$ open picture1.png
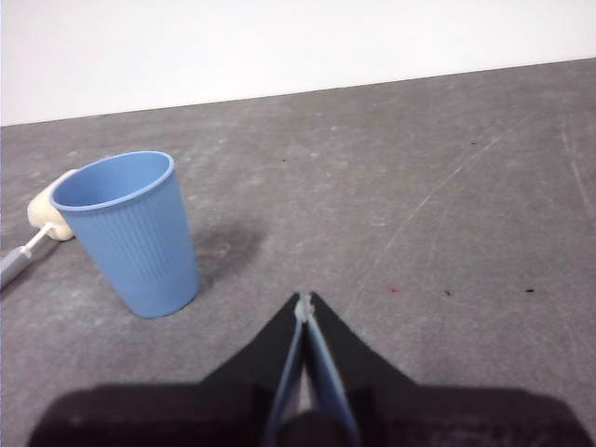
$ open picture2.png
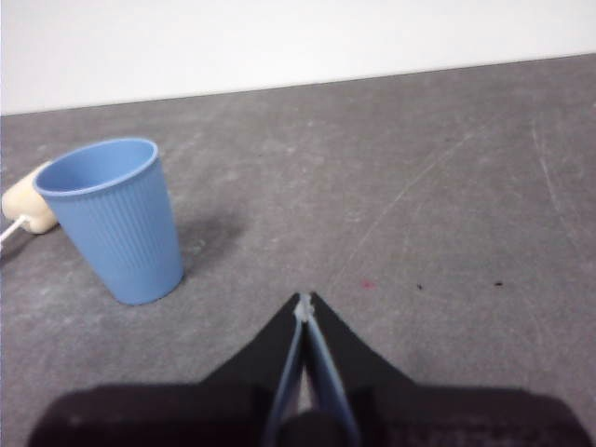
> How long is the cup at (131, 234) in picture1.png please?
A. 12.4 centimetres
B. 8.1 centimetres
A
